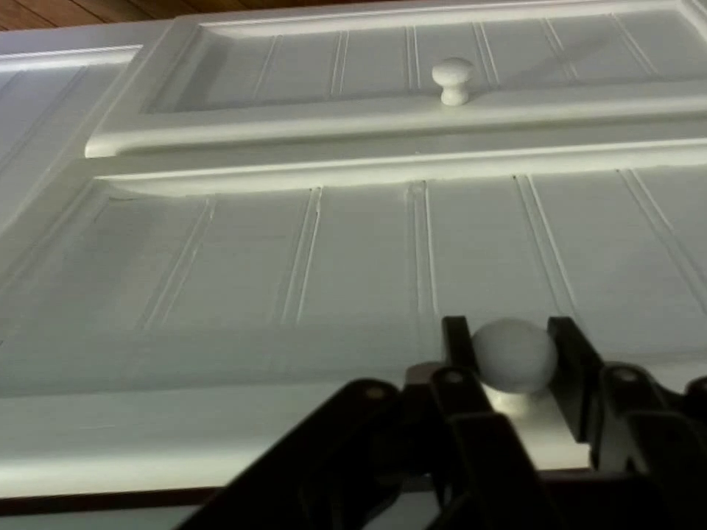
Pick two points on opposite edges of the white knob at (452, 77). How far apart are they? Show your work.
Real span ≈ 2.7 cm
Edge pixels: (452, 58), (452, 106)
Span in the image = 106 - 58 = 48 px
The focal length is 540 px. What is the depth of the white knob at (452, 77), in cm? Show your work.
Distance from the camera = focal length · real span / span in the image = 540 · 2.7 / 48 = 30.4 cm
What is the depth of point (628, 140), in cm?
30.0
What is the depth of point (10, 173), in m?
0.36
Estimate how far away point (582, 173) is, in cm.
29.7
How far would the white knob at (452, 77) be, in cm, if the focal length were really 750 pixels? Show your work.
Distance from the camera = focal length · real span / span in the image = 750 · 2.7 / 48 = 42.2 cm
